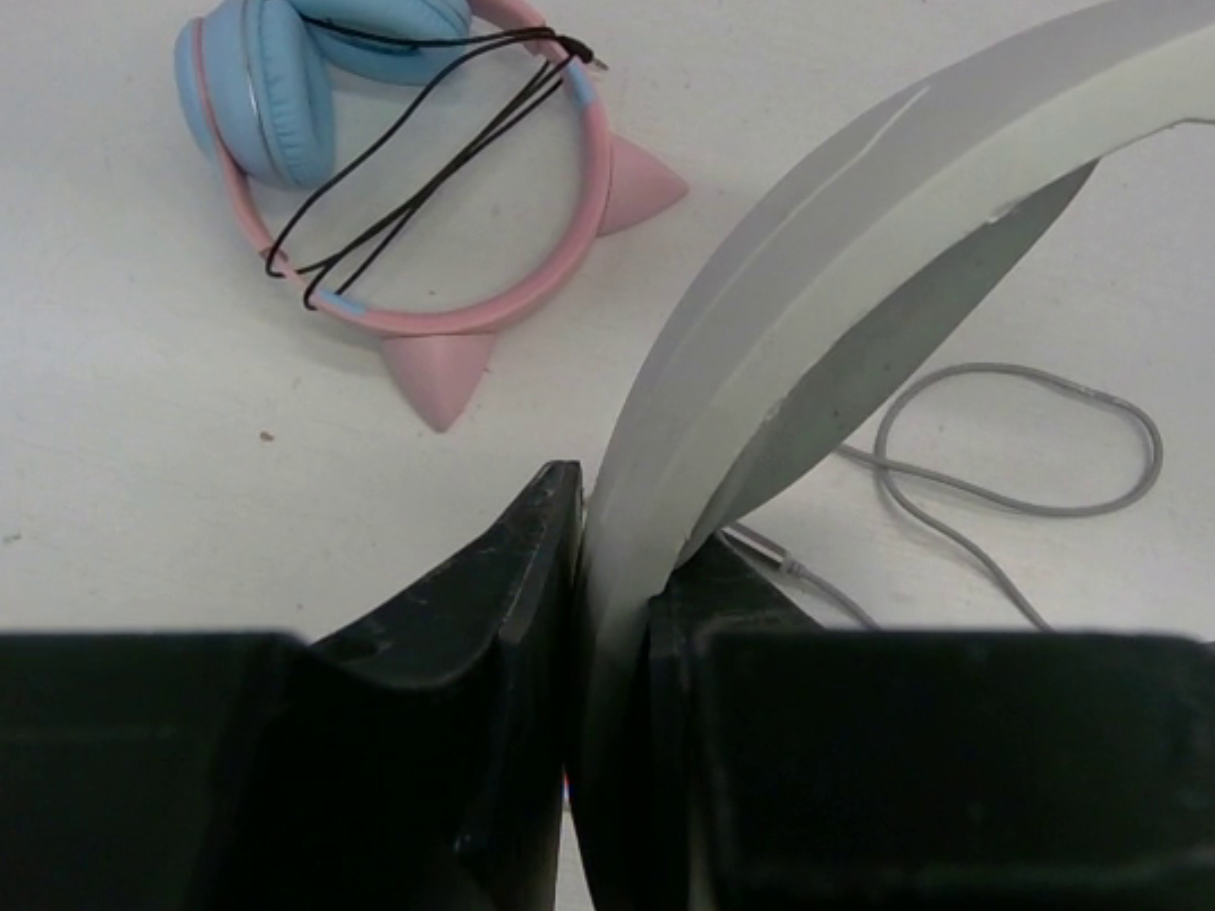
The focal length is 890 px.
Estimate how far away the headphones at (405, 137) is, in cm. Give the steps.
Physical size: about 17.4 cm
Endpoints: (270, 272), (534, 10)
Size in the image = sqrt((534 - 270)^2 + (272 - 10)^2) = 372 px
Distance = focal length * physical size / size in the image = 890 * 17.4 / 372 = 41.6 cm
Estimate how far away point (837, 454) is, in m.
0.421
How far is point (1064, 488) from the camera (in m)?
0.421
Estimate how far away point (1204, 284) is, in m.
0.448
